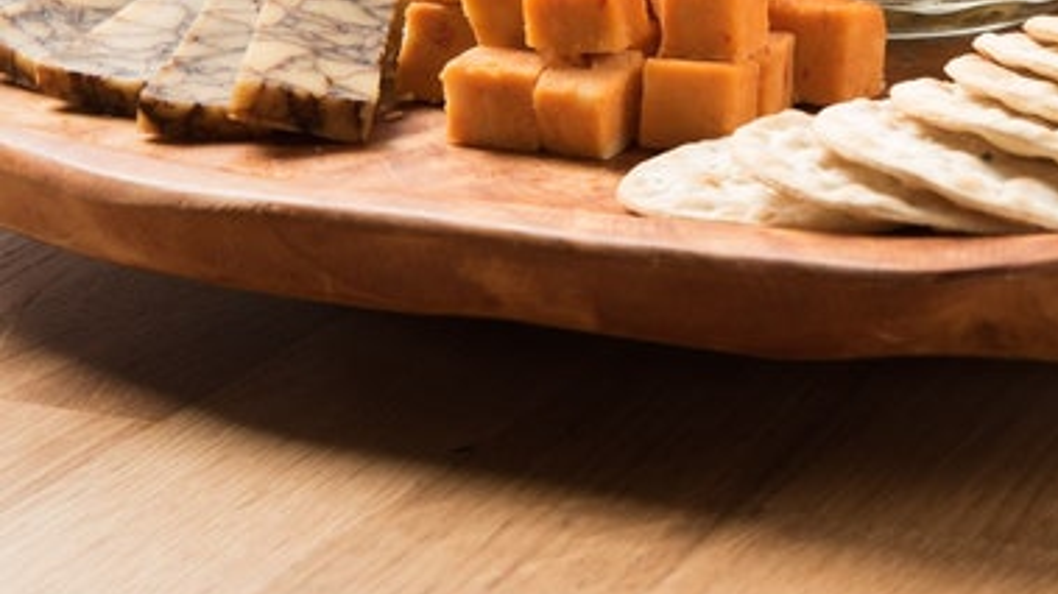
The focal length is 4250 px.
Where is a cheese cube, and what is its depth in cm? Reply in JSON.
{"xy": [587, 12], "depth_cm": 78.0}
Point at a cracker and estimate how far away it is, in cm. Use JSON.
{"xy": [986, 174], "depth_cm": 73.3}
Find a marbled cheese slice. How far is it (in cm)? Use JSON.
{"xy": [330, 6], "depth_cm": 81.3}
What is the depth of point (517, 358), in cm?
76.2
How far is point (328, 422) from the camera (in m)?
0.741
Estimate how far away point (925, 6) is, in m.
0.850
